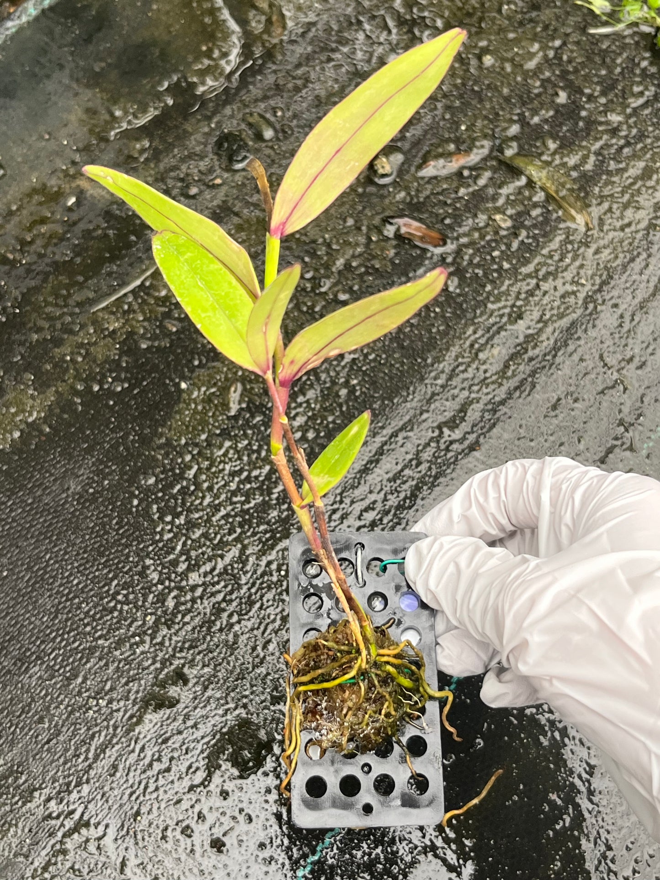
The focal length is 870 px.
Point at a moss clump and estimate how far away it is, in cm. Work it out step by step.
Position in the image: (355, 692)
Edges: (286, 712), (423, 673)
Size in the image = √((423 - 286)² + (712 - 673)²) = 142 px
True size ≈ 6.3 cm
Depth = focal length × true size / size in the image = 870 × 6.3 / 142 = 38.6 cm
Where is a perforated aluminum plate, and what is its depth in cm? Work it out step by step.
Position in the image: (368, 771)
Edges: (357, 534), (376, 824)
Size in the image = √((376 - 357)² + (824 - 534)²) = 291 px
True size ≈ 13.6 cm
Depth = focal length × true size / size in the image = 870 × 13.6 / 291 = 40.7 cm
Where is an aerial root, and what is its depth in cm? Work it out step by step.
Position in the image: (472, 800)
Edges: (442, 825), (504, 771)
Size in the image = √((504 - 442)² + (825 - 771)²) = 82 px
True size ≈ 4.1 cm
Depth = focal length × true size / size in the image = 870 × 4.1 / 82 = 43.5 cm
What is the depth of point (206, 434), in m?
0.507
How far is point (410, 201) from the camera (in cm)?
54.4
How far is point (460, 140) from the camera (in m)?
0.555
